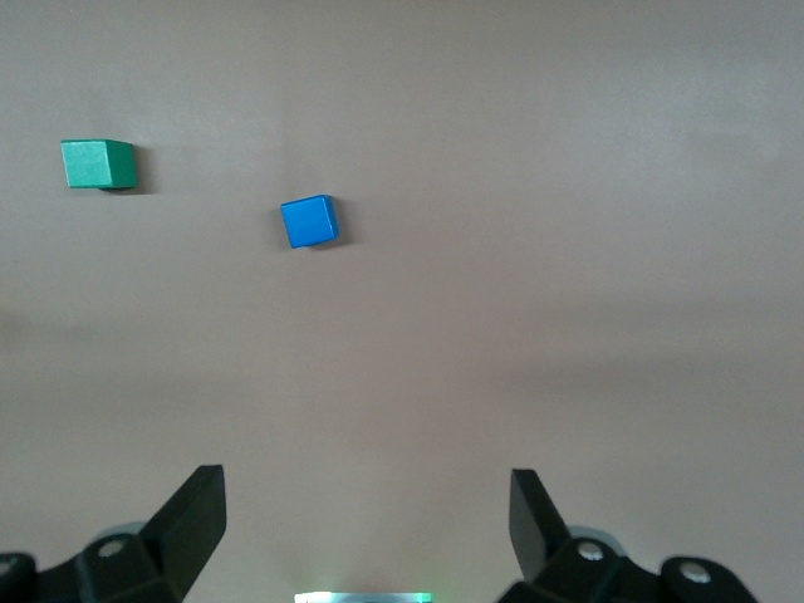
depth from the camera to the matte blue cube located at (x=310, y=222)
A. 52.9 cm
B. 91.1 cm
A.
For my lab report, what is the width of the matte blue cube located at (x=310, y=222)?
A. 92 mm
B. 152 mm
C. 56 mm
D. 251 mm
C.
